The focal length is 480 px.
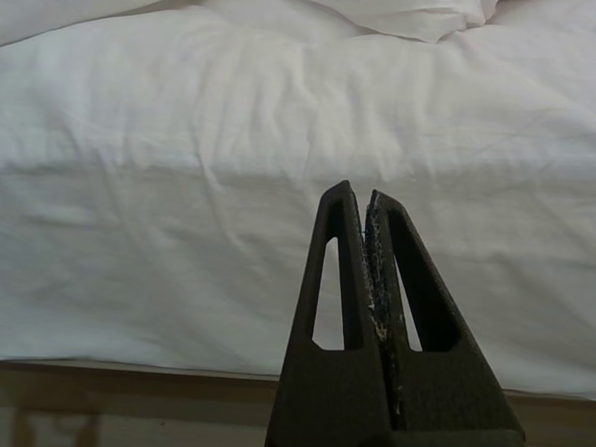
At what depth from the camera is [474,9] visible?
1.207 feet

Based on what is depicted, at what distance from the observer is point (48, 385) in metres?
0.77

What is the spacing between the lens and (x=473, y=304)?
1.142ft

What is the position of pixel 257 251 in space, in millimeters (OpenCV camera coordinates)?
(-29, 20, 355)

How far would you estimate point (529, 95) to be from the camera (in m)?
0.31

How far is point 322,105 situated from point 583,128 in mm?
171

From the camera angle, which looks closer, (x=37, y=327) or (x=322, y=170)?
(x=322, y=170)

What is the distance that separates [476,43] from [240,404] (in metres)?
0.61

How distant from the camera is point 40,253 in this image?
0.40 m

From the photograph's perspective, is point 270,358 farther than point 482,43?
Yes

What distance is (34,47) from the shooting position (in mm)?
380

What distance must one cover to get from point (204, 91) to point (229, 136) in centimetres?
4.4

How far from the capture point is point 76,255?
39.7 cm

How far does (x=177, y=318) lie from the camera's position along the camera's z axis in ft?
1.36

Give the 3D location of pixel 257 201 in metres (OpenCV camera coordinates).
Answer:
(-0.027, -0.016, 0.334)

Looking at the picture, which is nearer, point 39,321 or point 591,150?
point 591,150

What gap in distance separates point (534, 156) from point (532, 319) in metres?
0.13

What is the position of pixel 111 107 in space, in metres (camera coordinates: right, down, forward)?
(-0.133, -0.084, 0.352)

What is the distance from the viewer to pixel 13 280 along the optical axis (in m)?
0.43

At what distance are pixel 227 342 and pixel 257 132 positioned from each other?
190 millimetres

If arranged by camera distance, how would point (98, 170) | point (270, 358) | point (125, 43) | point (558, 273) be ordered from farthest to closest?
point (270, 358)
point (125, 43)
point (98, 170)
point (558, 273)

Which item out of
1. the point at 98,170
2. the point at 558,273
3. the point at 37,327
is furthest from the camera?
the point at 37,327

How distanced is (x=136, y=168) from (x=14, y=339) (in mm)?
243
